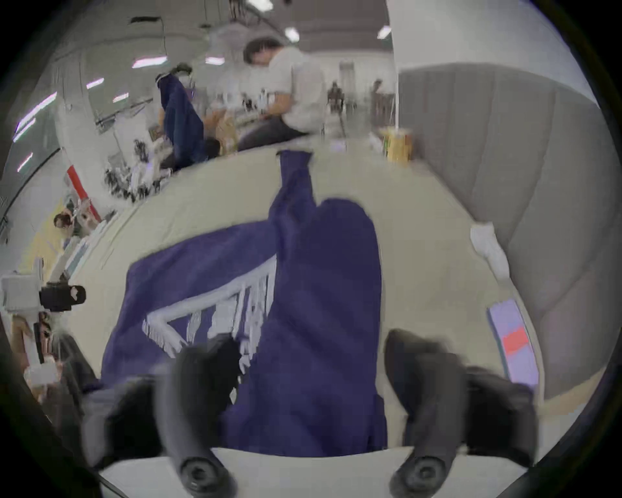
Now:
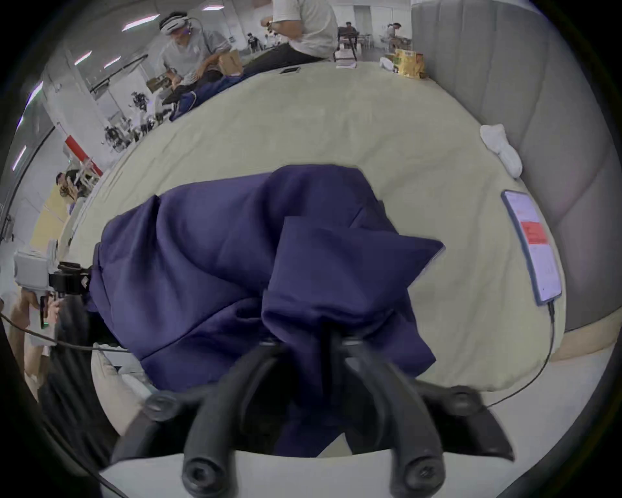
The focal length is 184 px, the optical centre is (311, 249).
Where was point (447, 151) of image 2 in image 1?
[438, 279]
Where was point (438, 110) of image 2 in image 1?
[429, 214]
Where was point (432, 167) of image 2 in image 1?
[424, 307]
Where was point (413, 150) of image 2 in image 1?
[406, 289]
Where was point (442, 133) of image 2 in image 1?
[434, 251]
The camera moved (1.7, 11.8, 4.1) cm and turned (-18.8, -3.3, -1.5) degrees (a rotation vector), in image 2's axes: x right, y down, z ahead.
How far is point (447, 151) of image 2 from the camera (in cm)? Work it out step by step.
In image 1: (438, 279)
Lens distortion: too large to triangulate
Depth by eye ~ 19.9 cm
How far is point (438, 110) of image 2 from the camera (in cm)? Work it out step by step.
In image 1: (429, 214)
Lens distortion: too large to triangulate
Depth by eye ~ 25.9 cm
